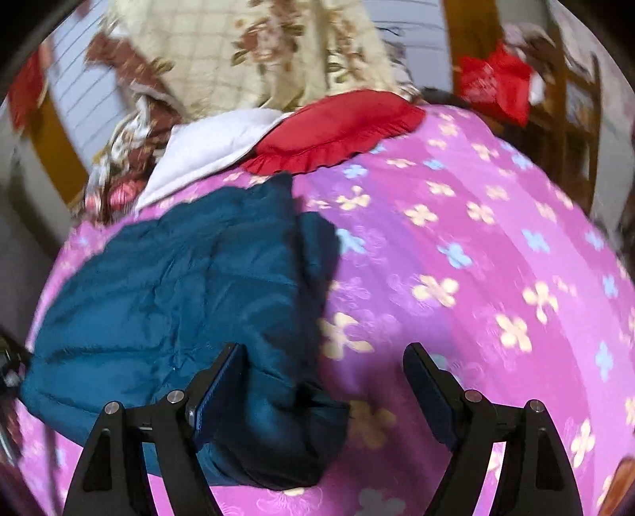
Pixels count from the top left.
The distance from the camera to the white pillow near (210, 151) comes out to 44.0 cm.
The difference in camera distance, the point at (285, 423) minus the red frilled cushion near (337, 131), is -27.9 cm.
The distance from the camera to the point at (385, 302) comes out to 19.6 cm.
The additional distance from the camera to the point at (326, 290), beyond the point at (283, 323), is 8.3 cm.
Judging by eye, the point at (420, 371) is 8.9 cm from the camera.
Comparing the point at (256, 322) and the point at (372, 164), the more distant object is the point at (372, 164).
